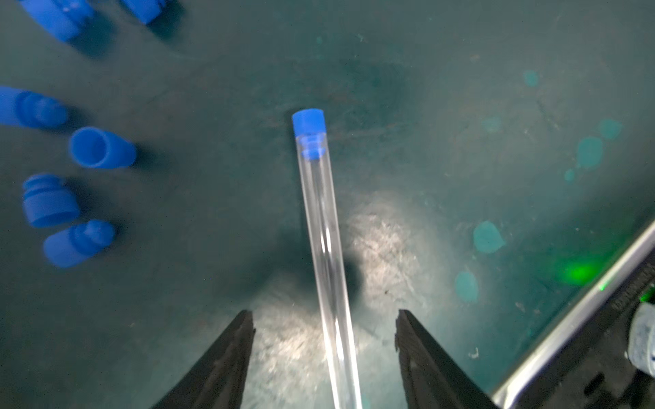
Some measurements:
Sideways distance, fingertips to the test tube at (310, 132)?
Answer: left 0.7 centimetres
Could you estimate how far the blue stopper at (99, 149) is from the fingertips of the gripper?
Answer: 12.2 centimetres
How far from the camera would you say the test tube at (310, 132) is?
Answer: 11.1 centimetres
